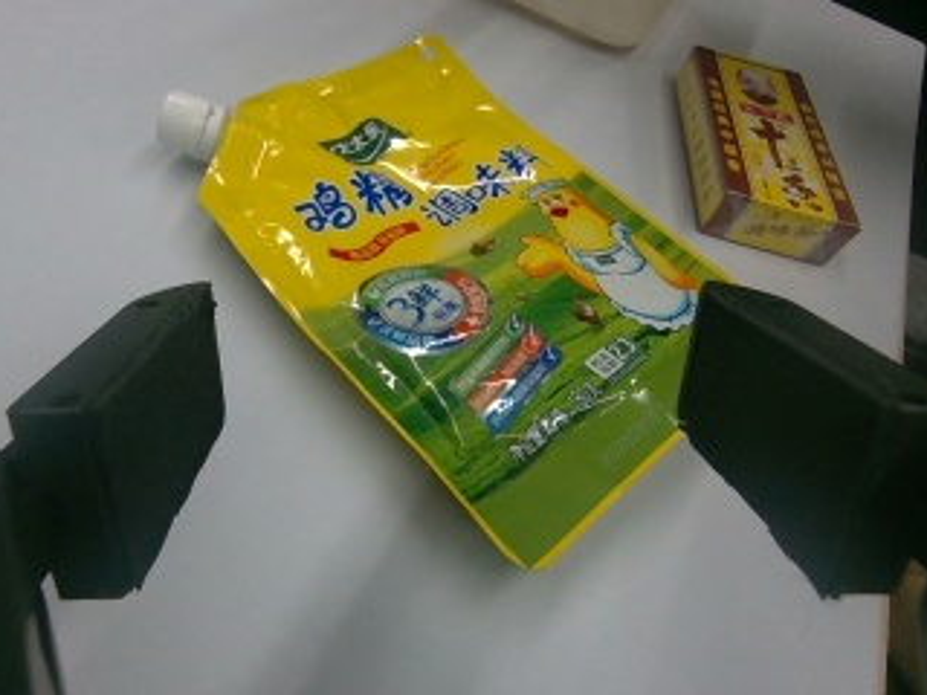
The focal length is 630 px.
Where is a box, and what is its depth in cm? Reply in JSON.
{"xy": [772, 195], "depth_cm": 25.6}
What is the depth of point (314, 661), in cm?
14.6
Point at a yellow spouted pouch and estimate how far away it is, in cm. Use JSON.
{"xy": [485, 285], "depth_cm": 20.0}
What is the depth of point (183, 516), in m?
0.159
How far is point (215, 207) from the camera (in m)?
0.203
